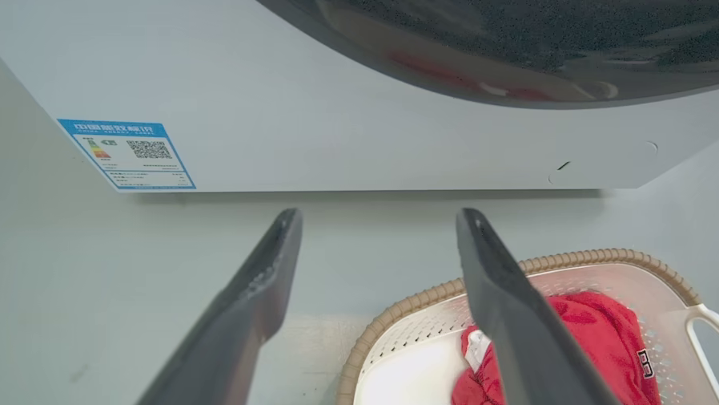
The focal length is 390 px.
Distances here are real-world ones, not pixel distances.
> Let me check the distance from pixel (90,399) to pixel (621,364). No need to be exact.
around 458 mm
> Pixel (189,48) or pixel (150,221): which one is farther away from the camera?
pixel (150,221)
> Say how far pixel (322,121) is from pixel (554,177). No need to be exact.
around 285 mm
> How far does pixel (621,364) lie from the point of view of this shot? No need to be exact.
around 312 mm
